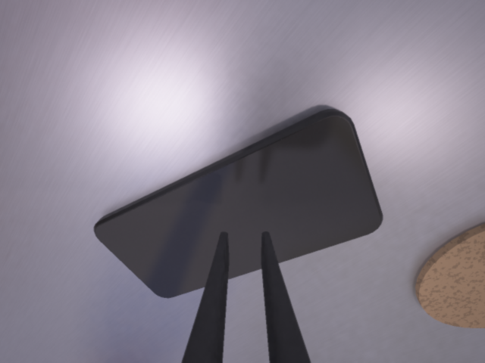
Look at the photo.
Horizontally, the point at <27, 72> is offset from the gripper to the left.
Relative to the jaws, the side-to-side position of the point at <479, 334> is 18.0 centimeters to the right.
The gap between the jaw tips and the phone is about 3.3 centimeters.
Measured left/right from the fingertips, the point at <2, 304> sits 19.9 centimeters to the left.
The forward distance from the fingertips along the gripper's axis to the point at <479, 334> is 3.3 centimeters.
